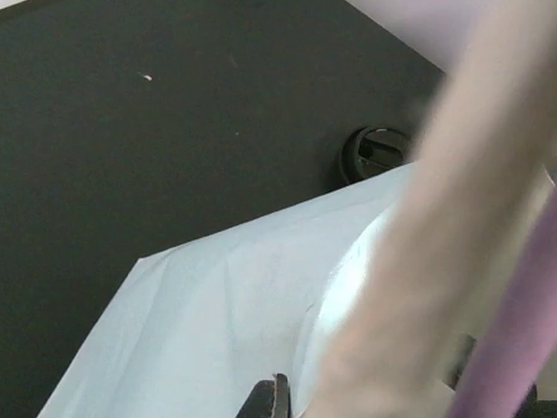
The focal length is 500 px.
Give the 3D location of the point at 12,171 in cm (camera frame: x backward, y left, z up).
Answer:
(-42.5, 22.7, 3.2)

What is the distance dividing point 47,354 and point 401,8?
61.5 cm

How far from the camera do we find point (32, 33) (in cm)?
52.0

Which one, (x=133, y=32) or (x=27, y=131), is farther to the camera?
(x=133, y=32)

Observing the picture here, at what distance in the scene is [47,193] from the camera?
0.42 metres

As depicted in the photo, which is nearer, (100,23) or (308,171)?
(308,171)

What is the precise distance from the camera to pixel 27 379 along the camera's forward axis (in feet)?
1.10

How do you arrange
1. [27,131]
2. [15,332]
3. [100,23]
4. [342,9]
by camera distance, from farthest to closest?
[342,9] → [100,23] → [27,131] → [15,332]

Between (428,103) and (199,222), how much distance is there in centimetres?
33.1

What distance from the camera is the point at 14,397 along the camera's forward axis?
32.9cm

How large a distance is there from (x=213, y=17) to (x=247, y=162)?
22.0 cm

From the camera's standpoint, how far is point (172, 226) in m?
0.43

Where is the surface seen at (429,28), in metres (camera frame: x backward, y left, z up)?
(-0.686, -0.207, 0.246)

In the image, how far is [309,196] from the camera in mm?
480

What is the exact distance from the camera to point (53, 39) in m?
0.52

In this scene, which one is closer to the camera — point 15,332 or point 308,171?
point 15,332

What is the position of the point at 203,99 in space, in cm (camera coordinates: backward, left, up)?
(-52.2, 7.8, 11.3)

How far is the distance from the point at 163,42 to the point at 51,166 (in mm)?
202

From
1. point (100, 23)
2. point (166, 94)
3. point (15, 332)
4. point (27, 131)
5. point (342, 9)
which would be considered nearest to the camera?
point (15, 332)

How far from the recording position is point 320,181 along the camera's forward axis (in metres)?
0.49

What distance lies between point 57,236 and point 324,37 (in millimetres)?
404

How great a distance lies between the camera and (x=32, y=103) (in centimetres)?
47.0

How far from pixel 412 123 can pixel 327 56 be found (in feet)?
0.43
